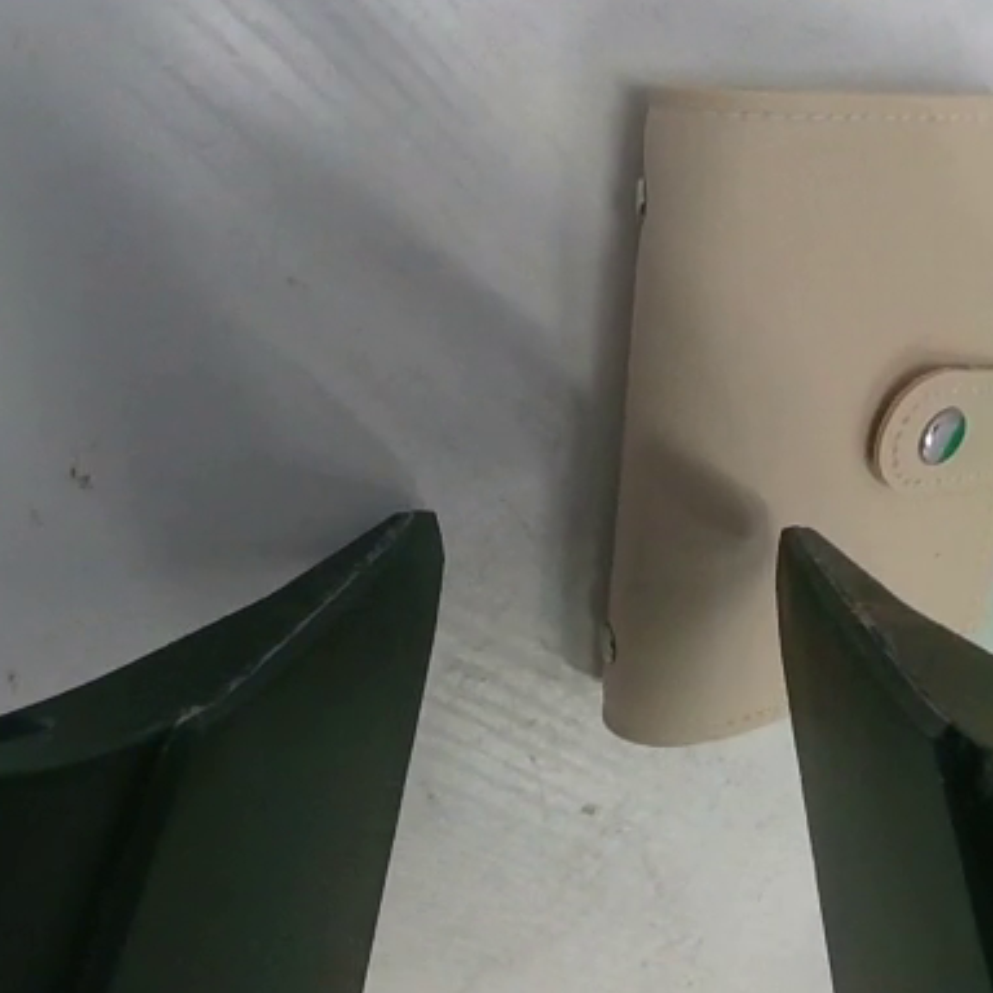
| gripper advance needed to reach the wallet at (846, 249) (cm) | 3.2 |
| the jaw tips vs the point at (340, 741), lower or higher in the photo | higher |
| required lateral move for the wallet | right |
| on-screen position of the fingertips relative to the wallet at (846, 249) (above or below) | below |
